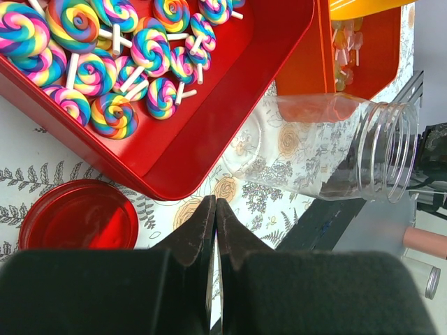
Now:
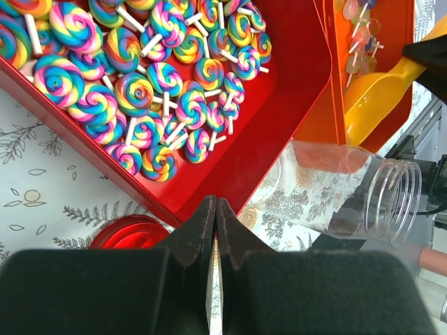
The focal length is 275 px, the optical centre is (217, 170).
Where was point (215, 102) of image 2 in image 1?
[181, 48]
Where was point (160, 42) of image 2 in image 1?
out of view
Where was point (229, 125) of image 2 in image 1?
[198, 75]
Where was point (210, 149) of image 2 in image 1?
[177, 103]
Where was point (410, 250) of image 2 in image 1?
[394, 229]
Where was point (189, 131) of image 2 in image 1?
[150, 79]
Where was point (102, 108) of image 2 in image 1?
[27, 34]
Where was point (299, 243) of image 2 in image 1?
[284, 220]
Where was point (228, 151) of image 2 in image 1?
[200, 109]
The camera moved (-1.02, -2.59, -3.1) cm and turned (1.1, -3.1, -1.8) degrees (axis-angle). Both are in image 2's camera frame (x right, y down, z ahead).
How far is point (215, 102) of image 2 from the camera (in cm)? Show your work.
Match in image 1: (181, 48)
Lens distortion: small
Corrected for the turn = (181, 48) rotated by (-1.1, 3.1, 1.8) degrees = (200, 54)
Disparity in y = 54 − 102 = -48 px
Pixels from centre = 54 − 170 = -116 px
Depth = (focal length × move down − pixels from centre × move ahead) / disparity = (275 × (-2.59) − (-116) × (-3.1)) / (-48) = (-712.25 − 359.6) / (-48) = -1071.85 / (-48) = 22.3 cm
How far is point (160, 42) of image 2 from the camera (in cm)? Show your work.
Match in image 1: out of view, so can't triangulate
Estimated depth ≈ 18.0 cm
